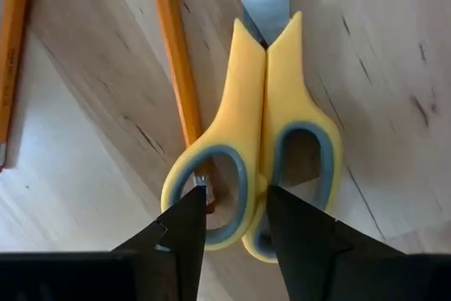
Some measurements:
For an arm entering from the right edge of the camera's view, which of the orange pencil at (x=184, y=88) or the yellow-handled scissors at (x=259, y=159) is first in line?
the yellow-handled scissors
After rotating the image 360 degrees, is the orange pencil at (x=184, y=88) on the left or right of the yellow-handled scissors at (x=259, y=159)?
left
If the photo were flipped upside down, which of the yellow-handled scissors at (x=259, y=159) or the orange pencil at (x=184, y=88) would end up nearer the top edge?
the yellow-handled scissors
